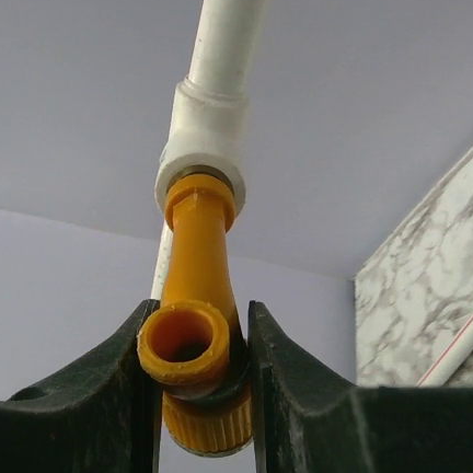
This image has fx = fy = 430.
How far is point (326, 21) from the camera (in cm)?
50.3
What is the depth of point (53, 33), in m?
0.548
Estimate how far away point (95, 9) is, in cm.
51.5
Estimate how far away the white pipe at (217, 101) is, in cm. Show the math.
Actual size ≈ 3.0 cm
Edges: (174, 96), (246, 105)
Size in pixels = √((246 − 174)² + (105 − 96)²) = 73 px
Distance = focal length × actual size / size in pixels = 430 × 3.0 / 73 = 17.7 cm
